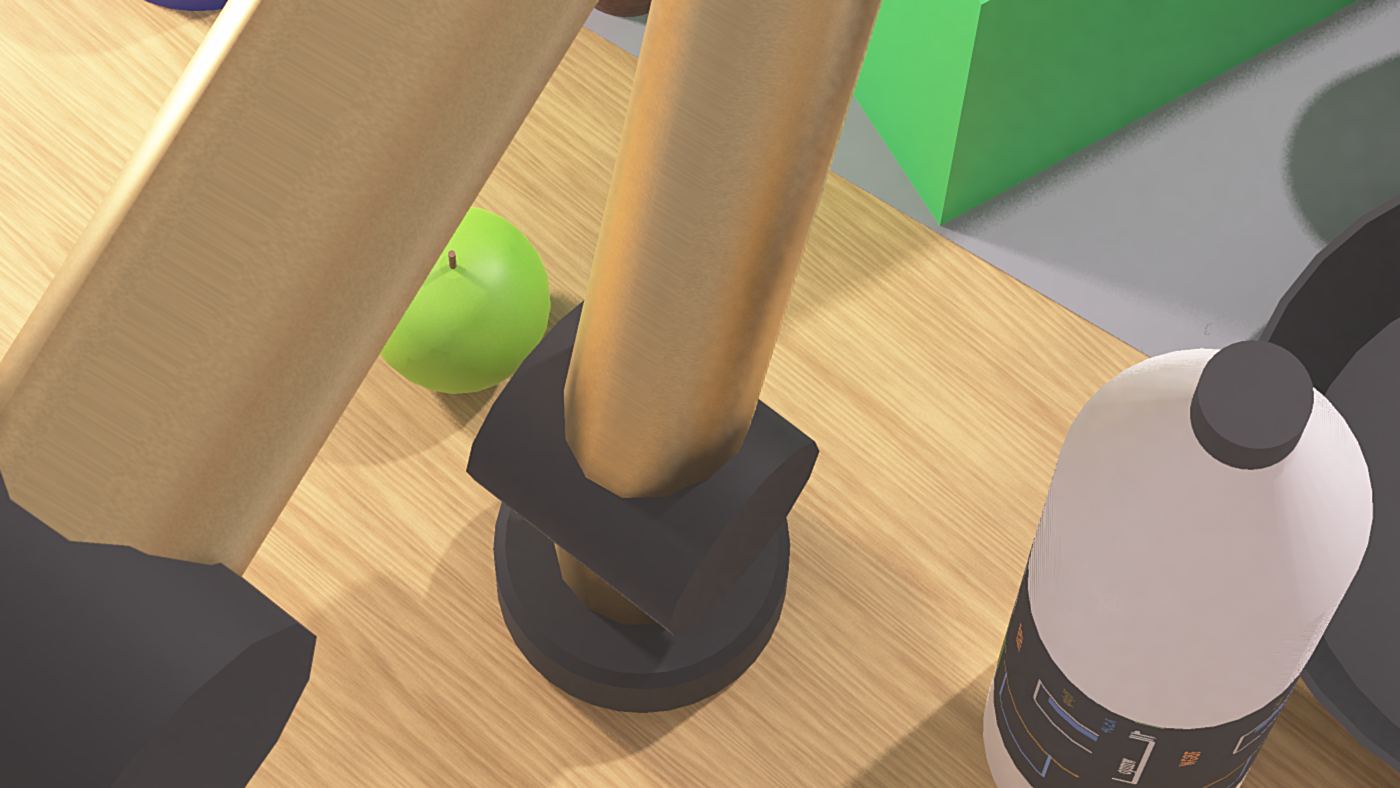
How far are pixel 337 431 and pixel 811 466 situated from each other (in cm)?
19.5

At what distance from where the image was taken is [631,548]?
3.904 ft

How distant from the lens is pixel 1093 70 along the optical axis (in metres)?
1.322

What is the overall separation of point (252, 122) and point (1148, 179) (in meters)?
0.735

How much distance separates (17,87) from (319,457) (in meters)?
0.176

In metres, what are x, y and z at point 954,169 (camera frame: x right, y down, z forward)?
(0.086, -0.076, 1.332)

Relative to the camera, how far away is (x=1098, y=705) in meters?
1.153

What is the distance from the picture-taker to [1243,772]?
124.6 cm

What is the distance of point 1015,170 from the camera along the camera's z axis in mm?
1367

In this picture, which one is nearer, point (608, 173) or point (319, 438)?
point (319, 438)

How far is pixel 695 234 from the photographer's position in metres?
1.058

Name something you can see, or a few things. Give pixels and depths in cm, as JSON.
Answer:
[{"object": "bottle", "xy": [1178, 575], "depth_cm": 106.3}]

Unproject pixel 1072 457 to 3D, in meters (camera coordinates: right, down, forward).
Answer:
(0.102, 0.017, 1.090)

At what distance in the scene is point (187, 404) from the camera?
0.680 meters

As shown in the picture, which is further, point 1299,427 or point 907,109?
point 907,109

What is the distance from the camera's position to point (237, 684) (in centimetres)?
68.1

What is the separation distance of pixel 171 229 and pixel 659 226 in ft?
1.275
